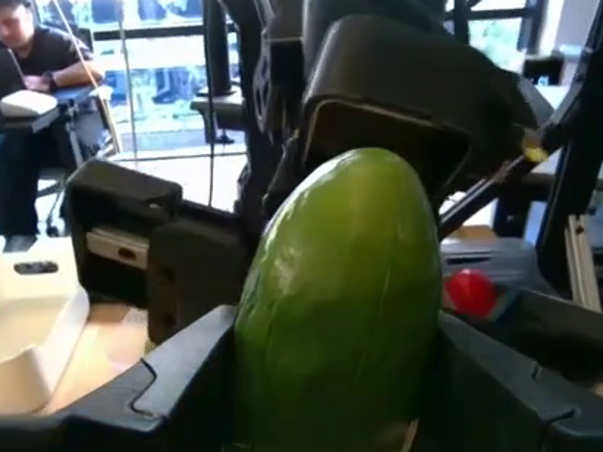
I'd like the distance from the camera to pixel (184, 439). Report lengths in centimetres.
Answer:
Looks like 6 cm.
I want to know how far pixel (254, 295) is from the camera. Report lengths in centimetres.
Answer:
I'd estimate 9 cm.
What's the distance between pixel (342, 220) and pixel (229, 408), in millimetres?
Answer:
I'd say 40 mm.
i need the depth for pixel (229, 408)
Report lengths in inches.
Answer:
Close to 3 in.
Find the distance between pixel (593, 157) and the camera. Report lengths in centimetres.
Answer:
The camera is 54 cm from pixel (593, 157).
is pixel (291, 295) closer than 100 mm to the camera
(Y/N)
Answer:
Y.
